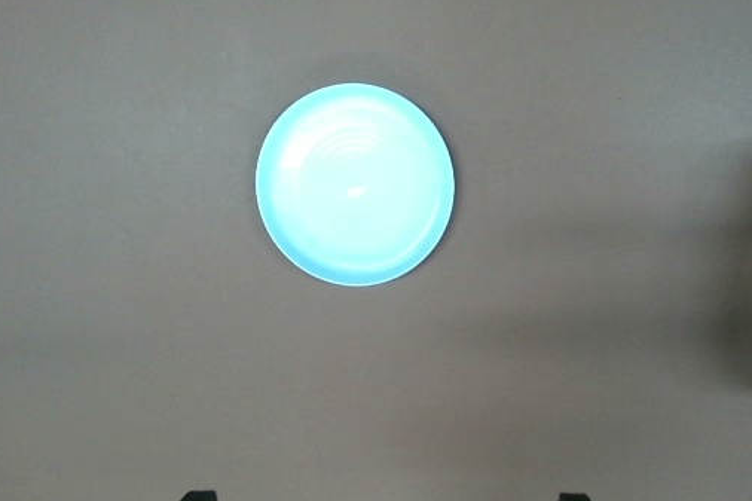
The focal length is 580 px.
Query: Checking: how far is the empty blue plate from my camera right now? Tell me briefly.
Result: Roughly 21.7 inches.
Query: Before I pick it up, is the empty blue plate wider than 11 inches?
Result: No
